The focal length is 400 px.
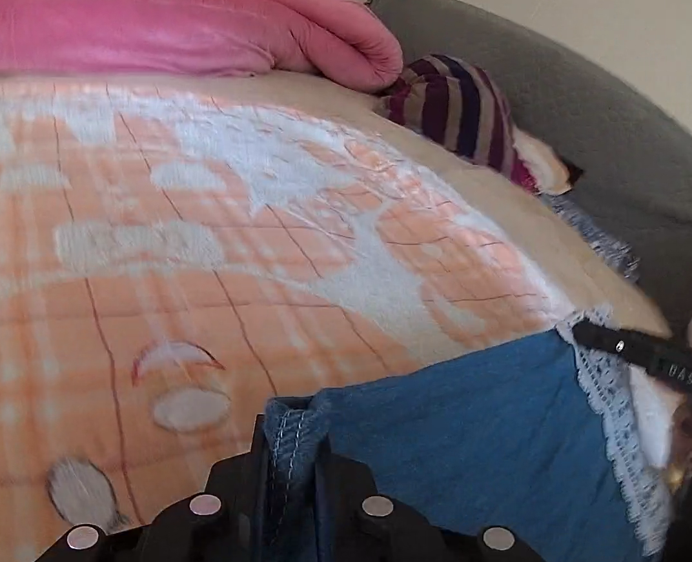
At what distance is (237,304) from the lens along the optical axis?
21.3 cm

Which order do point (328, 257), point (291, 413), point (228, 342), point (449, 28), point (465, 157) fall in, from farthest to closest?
1. point (449, 28)
2. point (465, 157)
3. point (328, 257)
4. point (228, 342)
5. point (291, 413)

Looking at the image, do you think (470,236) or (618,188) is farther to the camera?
(618,188)

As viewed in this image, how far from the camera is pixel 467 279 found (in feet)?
1.19

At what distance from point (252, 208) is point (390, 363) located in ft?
0.52

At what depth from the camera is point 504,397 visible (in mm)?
198

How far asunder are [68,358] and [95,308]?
0.03 m

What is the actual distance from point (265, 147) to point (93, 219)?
0.791 feet

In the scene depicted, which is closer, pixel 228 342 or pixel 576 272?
pixel 228 342

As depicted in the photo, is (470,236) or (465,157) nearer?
(470,236)

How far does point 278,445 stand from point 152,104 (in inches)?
18.21

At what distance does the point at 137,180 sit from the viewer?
266 mm

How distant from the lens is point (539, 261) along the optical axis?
1.768 ft

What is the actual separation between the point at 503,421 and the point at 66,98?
1.737 feet

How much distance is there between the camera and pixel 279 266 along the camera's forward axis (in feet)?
0.84

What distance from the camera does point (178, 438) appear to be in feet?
0.46

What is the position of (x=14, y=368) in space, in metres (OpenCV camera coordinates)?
(-0.138, 0.033, 0.120)

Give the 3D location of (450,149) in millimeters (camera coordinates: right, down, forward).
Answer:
(282, -349, 984)

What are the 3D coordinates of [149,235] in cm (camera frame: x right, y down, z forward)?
(-12.0, -3.1, 22.4)

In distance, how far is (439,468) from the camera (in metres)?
0.15

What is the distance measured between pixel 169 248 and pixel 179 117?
265 millimetres

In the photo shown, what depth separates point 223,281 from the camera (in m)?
0.22

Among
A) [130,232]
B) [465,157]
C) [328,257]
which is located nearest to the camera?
[130,232]
